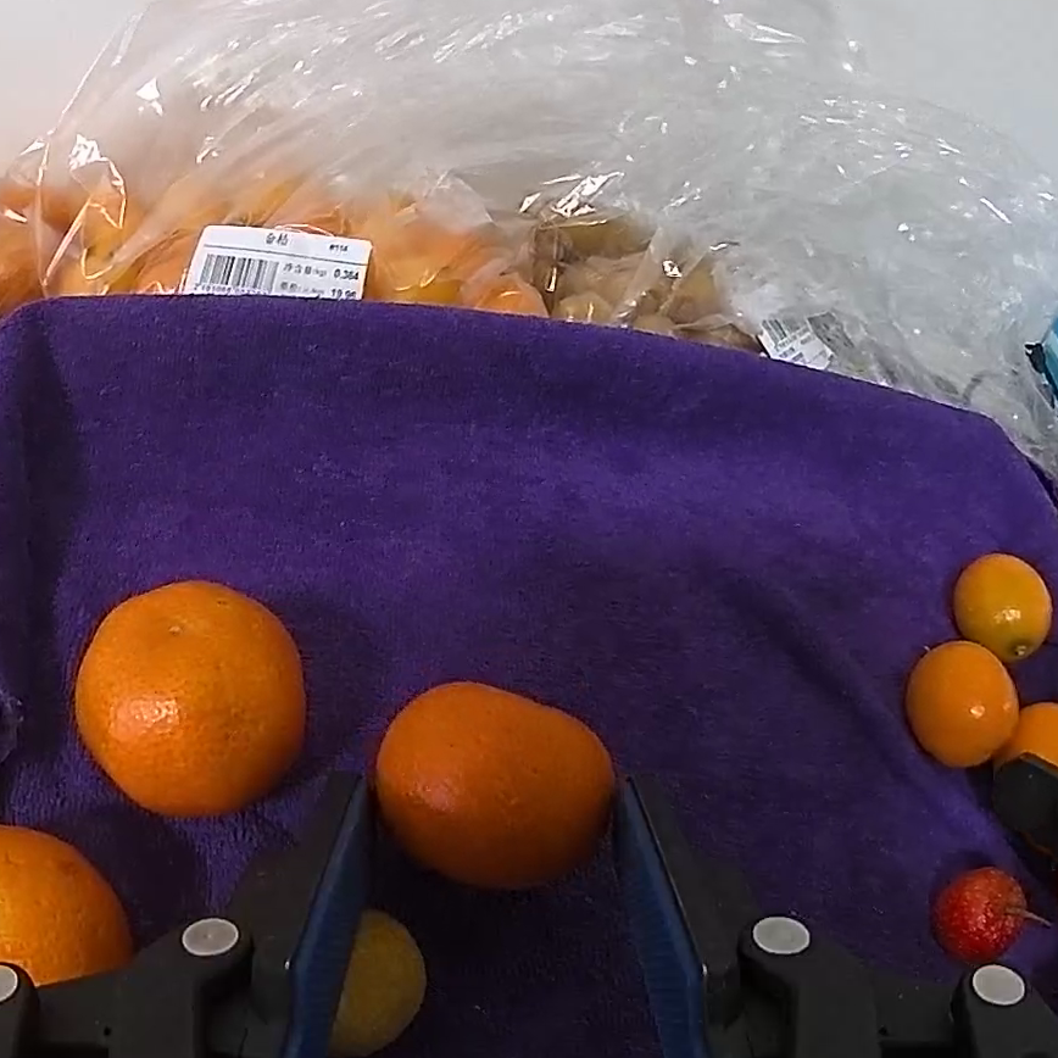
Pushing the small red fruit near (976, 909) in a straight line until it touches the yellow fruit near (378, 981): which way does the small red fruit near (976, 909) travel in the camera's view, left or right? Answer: Left
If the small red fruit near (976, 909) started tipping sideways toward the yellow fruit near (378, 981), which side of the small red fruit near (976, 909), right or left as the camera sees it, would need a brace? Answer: Left
